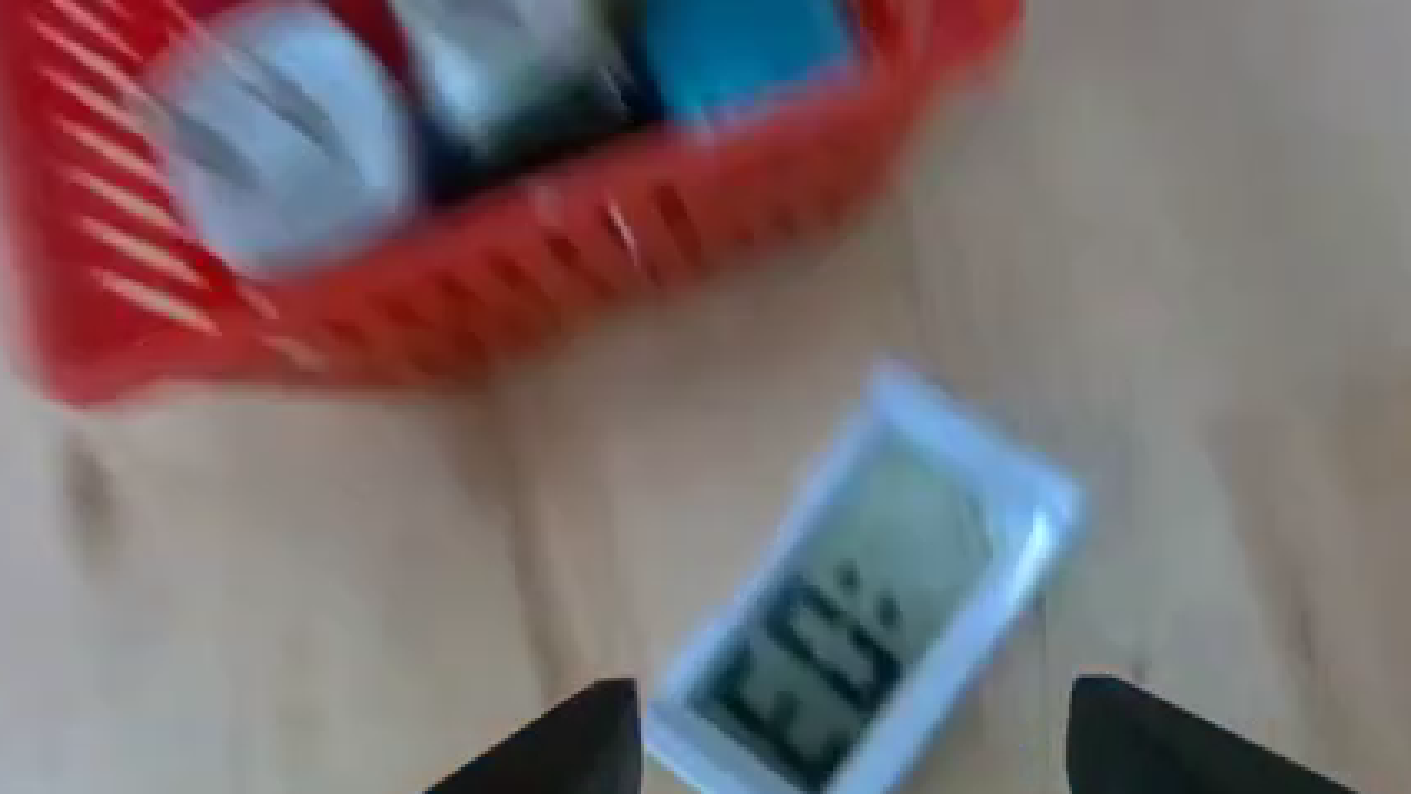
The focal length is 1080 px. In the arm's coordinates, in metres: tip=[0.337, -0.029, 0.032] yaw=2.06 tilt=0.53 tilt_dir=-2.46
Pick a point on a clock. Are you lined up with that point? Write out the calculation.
Clock: at (861, 622)
Going straight down, the gripper lands at: (867, 714)
Offset right in the image: about -0.001 m
Offset up in the image: about 0.011 m
Image right, in the arm's axes = (cos(yaw), sin(yaw)) = (cos(2.06), sin(2.06)) = (-0.470, 0.883)
Image up, in the arm's axes = (-sin(yaw), cos(yaw)) = (-0.883, -0.470)
Move = offset right * image right + offset up * image up = -0.001 * (-0.470, 0.883) + 0.011 * (-0.883, -0.470) = (-0.009, -0.006) m
Target = tip + move = (0.337, -0.029) + (-0.009, -0.006) = (0.328, -0.035) m
Length of the move = sqrt((-0.009)^2 + (-0.006)^2) = 0.011 m
Lined up (within 0.02 m)? 0.011 < 0.02, so yes
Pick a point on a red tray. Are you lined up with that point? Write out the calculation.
Red tray: at (489, 237)
Going straight down, the gripper lands at: (867, 714)
Offset right in the image: about -0.036 m
Offset up in the image: about 0.047 m
Image right, in the arm's axes = (cos(yaw), sin(yaw)) = (cos(2.06), sin(2.06)) = (-0.470, 0.883)
Image up, in the arm's axes = (-sin(yaw), cos(yaw)) = (-0.883, -0.470)
Move = offset right * image right + offset up * image up = -0.036 * (-0.470, 0.883) + 0.047 * (-0.883, -0.470) = (-0.025, -0.054) m
Target = tip + move = (0.337, -0.029) + (-0.025, -0.054) = (0.312, -0.083) m
Length of the move = sqrt((-0.025)^2 + (-0.054)^2) = 0.060 m
Lined up (within 0.02 m)? 0.060 >= 0.02, so no
